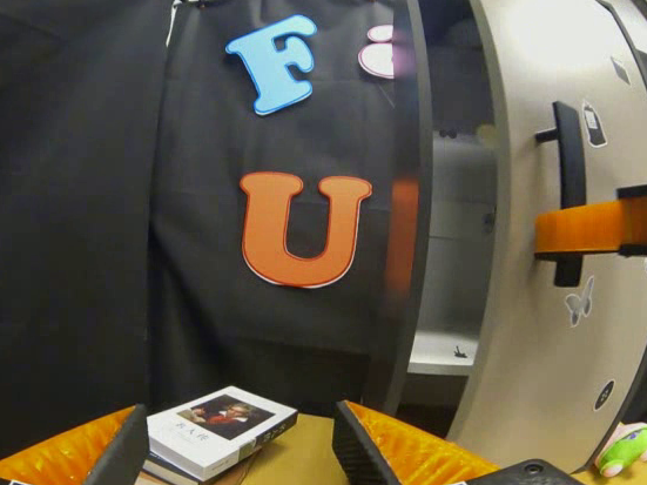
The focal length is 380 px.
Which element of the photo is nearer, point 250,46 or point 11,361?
point 11,361

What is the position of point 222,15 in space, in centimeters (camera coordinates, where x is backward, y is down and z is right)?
(-95.0, -81.5, -27.8)

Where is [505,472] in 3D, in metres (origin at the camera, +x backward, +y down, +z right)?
(-0.078, 0.071, 0.055)

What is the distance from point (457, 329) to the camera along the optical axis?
1.917ft

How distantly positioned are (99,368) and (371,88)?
3.428 ft

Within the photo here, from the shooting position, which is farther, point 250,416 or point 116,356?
point 116,356

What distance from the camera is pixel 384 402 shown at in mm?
384

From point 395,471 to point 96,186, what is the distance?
2.763ft

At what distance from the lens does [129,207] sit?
0.799 m

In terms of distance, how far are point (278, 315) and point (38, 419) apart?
644mm

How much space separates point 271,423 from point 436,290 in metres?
0.386

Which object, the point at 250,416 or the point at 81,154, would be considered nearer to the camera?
the point at 250,416

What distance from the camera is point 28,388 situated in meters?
0.560

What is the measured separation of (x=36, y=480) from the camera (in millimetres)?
61

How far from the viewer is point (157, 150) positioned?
88.5cm

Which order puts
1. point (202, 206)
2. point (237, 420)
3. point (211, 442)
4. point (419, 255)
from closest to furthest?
point (419, 255) < point (211, 442) < point (237, 420) < point (202, 206)

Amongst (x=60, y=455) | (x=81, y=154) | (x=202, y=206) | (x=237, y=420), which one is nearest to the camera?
(x=60, y=455)

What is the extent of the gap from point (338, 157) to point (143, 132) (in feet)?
1.609

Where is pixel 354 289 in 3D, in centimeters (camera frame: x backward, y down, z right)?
(-83.1, 11.8, 7.0)

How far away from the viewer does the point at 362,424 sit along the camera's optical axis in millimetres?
129

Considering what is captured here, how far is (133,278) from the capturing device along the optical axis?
2.673 feet

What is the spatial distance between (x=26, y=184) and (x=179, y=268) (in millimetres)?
437

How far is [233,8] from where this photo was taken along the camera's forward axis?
0.952m
